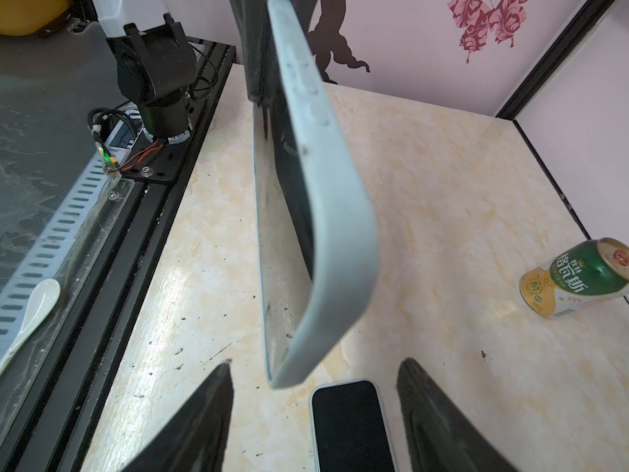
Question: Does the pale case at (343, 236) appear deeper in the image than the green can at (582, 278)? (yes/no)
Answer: No

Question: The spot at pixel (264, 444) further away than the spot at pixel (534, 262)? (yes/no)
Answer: No

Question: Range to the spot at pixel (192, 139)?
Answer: The spot at pixel (192, 139) sits about 42 centimeters away.

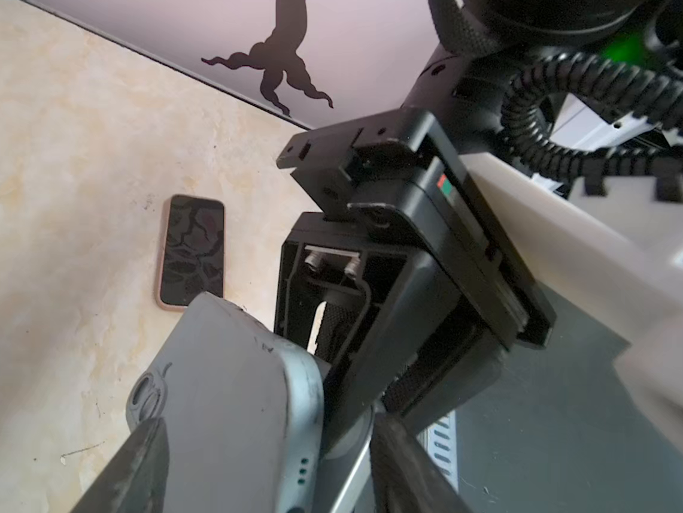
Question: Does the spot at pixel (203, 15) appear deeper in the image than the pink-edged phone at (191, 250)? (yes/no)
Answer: Yes

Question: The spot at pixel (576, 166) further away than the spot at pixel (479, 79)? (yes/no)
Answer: No

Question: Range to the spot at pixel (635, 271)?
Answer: The spot at pixel (635, 271) sits about 9 centimeters away.

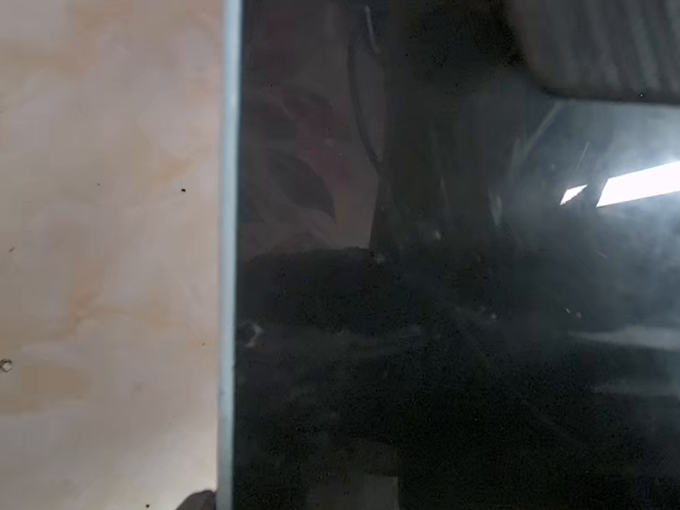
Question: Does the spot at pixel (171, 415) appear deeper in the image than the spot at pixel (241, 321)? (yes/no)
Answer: Yes

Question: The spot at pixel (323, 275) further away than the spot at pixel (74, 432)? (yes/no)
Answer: No

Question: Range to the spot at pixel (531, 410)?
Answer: The spot at pixel (531, 410) sits about 8 centimeters away.

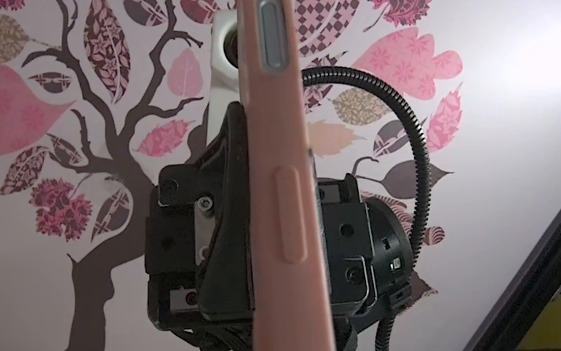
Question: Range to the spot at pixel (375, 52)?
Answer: The spot at pixel (375, 52) sits about 68 centimeters away.

